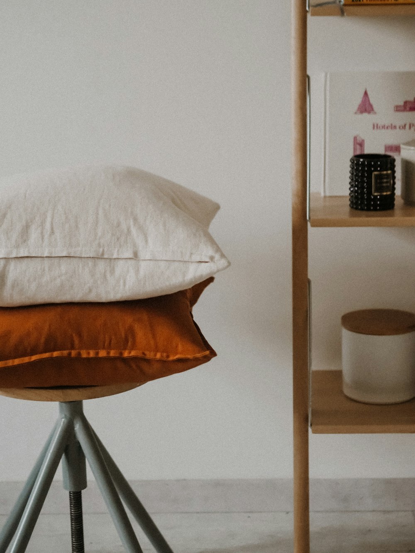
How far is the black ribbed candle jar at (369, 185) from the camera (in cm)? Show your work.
Endpoints: (372, 153), (372, 210)
Real span ≈ 9.2 cm
Span in pixels = 210 - 153 = 57 px
Focal length ≈ 1220 px
Depth = focal length × real span / span in pixels = 1220 × 9.2 / 57 = 196.9 cm
